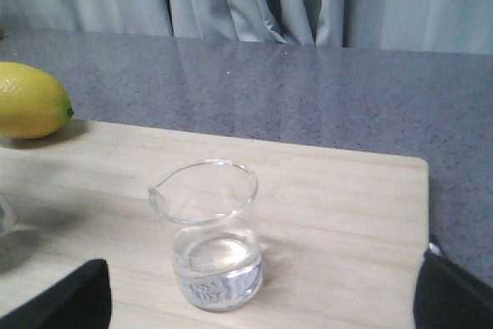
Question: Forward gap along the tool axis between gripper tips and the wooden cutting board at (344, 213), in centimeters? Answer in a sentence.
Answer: Along the gripper's pointing direction, the wooden cutting board at (344, 213) lies ahead of the fingertips by 13.0 cm.

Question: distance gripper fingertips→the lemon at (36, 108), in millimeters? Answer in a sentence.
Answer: The distance from the fingertips to the lemon at (36, 108) is 297 mm.

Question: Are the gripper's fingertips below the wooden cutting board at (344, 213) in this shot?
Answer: Yes.

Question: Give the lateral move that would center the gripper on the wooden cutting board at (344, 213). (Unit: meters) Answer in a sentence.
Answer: Lining my fingers up with the wooden cutting board at (344, 213) takes a sideways move of 0.047 m right.

